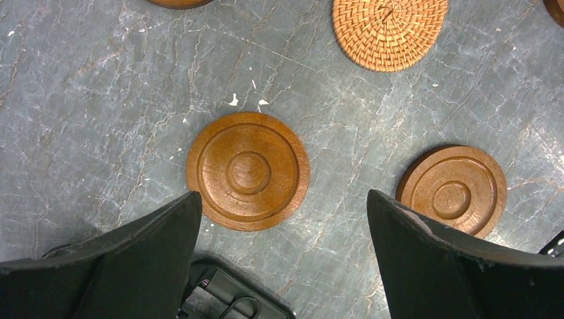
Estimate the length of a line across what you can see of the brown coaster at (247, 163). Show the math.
Actual size ≈ 10.8 cm
Edges: (217, 120), (280, 222)
Size in the image = √((280 - 217)² + (222 - 120)²) = 120 px
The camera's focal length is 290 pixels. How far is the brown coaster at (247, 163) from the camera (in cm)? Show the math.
Depth = focal length · actual size / size in the image = 290 · 10.8 / 120 = 26.1 cm
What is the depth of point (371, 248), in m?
0.296
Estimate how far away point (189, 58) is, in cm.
24.0
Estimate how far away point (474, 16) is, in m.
0.253
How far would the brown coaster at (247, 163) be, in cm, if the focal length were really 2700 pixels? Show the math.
Depth = focal length · actual size / size in the image = 2700 · 10.8 / 120 = 243.0 cm
